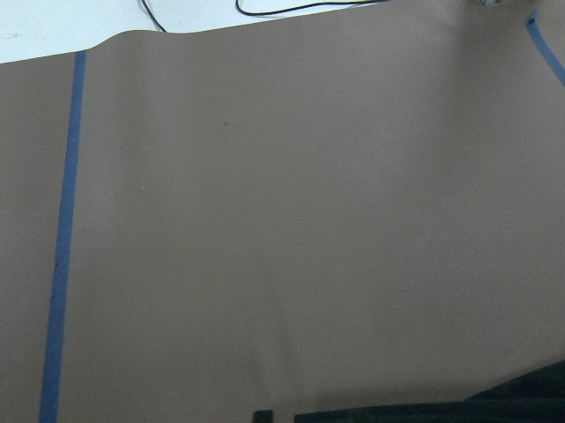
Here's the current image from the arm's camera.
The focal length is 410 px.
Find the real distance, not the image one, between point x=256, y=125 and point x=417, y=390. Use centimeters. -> 21.6 centimeters
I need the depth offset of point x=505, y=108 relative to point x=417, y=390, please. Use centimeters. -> 9.5 centimeters
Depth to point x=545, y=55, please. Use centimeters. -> 34.6 centimeters
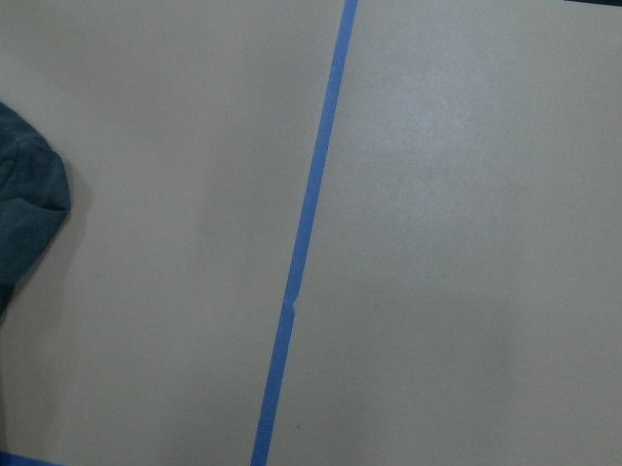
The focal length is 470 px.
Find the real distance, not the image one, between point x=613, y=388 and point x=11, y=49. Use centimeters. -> 51.2 centimeters
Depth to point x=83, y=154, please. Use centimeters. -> 36.2 centimeters
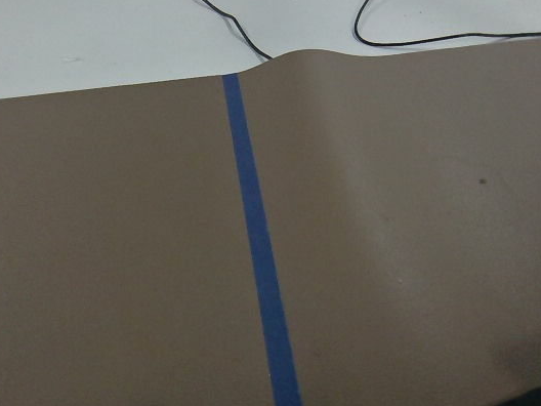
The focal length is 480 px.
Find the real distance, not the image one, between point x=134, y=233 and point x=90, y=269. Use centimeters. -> 2.6 centimeters
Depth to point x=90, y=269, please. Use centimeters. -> 22.3 centimeters
